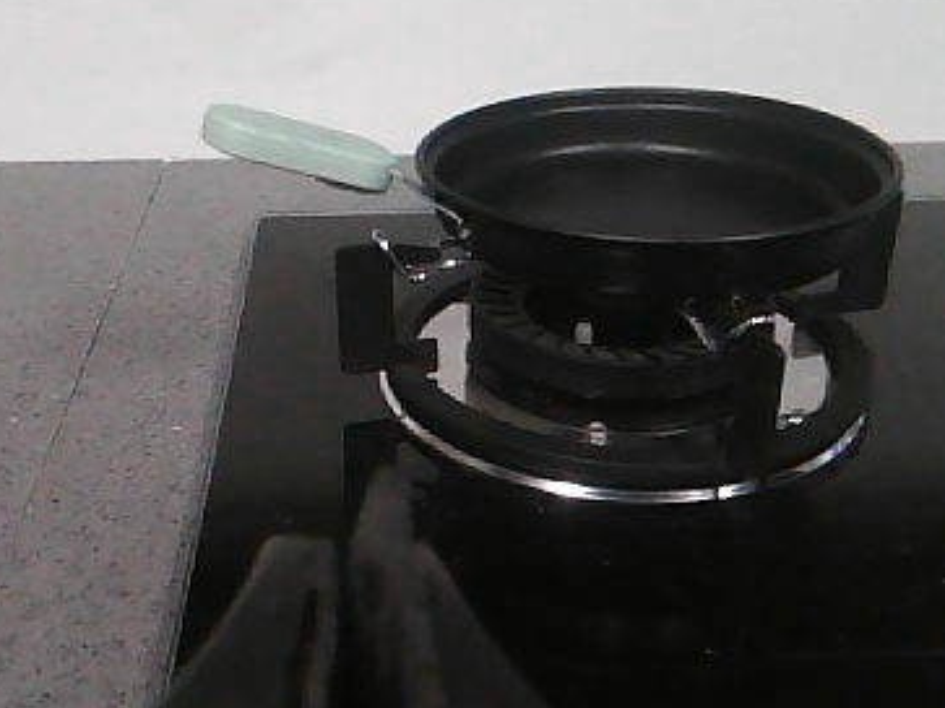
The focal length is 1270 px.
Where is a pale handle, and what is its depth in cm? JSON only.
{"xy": [298, 144], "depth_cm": 40.0}
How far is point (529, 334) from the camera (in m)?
0.444
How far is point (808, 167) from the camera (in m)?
0.479
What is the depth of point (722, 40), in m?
0.701
